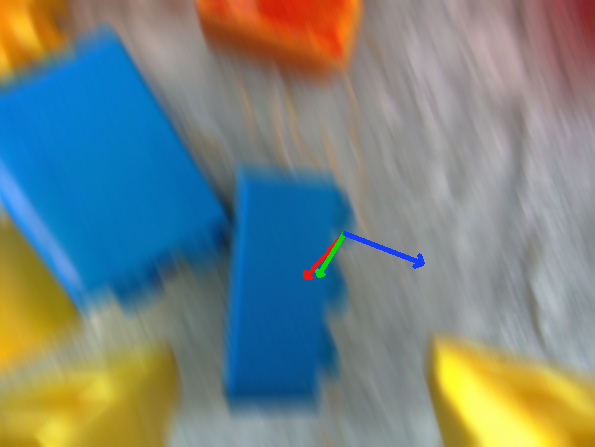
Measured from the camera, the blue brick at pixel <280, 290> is 0.072 m away.
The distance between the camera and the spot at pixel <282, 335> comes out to 0.073 m.
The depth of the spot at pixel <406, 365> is 0.115 m.
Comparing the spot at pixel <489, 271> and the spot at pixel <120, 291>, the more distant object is the spot at pixel <489, 271>.
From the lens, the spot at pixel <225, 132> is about 0.096 m away.
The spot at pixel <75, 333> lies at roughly 0.096 m from the camera.
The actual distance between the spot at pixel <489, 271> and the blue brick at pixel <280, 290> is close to 0.079 m.
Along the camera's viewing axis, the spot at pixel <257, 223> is 0.069 m out.
